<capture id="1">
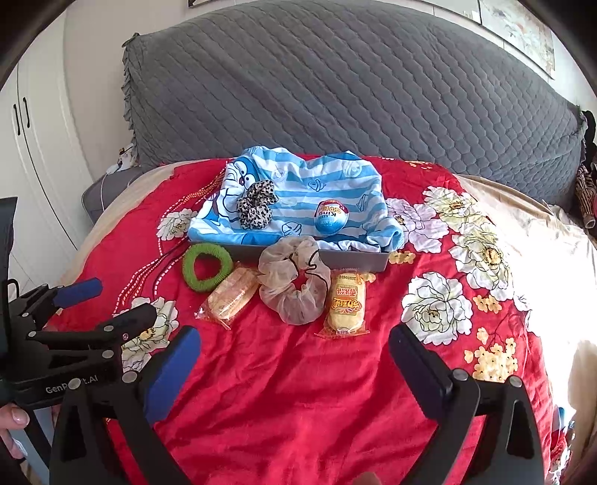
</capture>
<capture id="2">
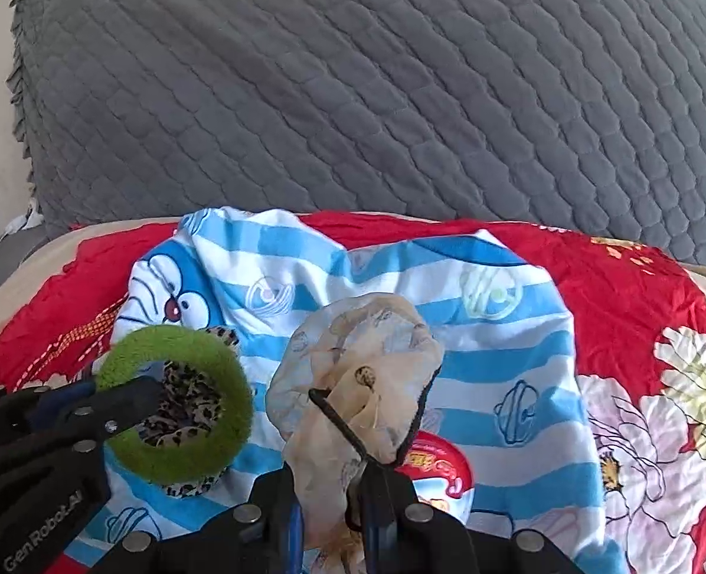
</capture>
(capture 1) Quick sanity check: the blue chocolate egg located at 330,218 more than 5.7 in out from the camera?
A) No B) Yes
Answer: B
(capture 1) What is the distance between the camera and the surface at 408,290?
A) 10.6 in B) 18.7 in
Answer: A
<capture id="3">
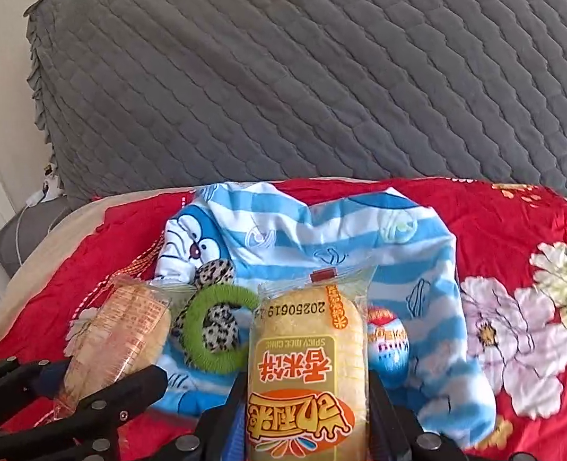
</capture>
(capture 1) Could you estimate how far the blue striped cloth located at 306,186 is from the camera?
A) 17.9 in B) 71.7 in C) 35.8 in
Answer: A
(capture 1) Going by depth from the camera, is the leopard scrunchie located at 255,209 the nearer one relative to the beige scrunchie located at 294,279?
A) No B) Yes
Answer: A
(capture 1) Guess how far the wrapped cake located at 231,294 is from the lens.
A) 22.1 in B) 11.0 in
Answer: B
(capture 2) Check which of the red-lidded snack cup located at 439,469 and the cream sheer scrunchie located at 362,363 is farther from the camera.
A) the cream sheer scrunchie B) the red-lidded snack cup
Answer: B
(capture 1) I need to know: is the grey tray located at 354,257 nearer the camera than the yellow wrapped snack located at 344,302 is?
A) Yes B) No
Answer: B
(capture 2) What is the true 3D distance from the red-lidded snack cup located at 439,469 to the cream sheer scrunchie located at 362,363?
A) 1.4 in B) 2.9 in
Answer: B
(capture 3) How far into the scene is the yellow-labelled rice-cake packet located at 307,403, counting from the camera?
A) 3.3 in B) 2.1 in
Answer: A
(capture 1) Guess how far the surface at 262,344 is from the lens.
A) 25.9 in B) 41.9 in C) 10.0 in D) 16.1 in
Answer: C
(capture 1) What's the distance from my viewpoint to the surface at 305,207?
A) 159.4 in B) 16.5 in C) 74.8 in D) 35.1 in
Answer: B
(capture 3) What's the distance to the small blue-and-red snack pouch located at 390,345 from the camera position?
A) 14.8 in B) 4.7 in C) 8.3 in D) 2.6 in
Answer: C
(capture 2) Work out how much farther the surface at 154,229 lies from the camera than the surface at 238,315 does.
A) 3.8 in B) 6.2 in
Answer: B
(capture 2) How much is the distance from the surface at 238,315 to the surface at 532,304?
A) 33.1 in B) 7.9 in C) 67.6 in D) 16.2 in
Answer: B
